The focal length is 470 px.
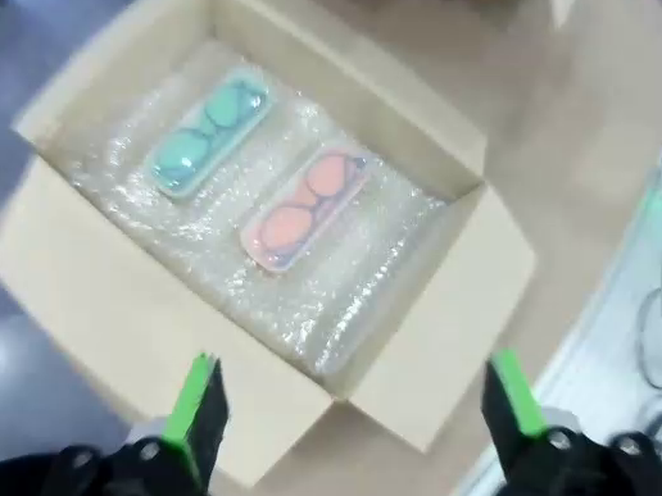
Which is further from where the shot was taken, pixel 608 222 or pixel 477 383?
pixel 608 222

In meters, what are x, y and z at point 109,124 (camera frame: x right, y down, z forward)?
(-0.248, -0.137, 0.469)

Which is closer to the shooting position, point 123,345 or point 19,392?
point 123,345

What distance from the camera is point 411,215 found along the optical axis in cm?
51.4

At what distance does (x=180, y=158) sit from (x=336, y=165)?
0.557ft

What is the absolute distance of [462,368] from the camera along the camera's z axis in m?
0.422

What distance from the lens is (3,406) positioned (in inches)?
45.93

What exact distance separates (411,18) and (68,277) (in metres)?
0.503

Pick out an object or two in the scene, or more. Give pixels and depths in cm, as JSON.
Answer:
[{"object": "mint case", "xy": [212, 133], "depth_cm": 45.6}]

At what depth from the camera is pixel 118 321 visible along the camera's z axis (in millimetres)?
367

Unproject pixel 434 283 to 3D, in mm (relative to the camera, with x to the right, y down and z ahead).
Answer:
(90, 31, 397)

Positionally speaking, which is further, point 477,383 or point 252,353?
point 477,383

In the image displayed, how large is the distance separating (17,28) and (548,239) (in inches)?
72.17

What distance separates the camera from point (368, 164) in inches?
20.19

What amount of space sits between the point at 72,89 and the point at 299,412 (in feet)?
1.171

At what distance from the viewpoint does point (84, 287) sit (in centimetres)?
36.7

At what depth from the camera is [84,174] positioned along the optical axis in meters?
0.456

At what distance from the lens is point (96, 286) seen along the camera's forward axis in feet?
1.199
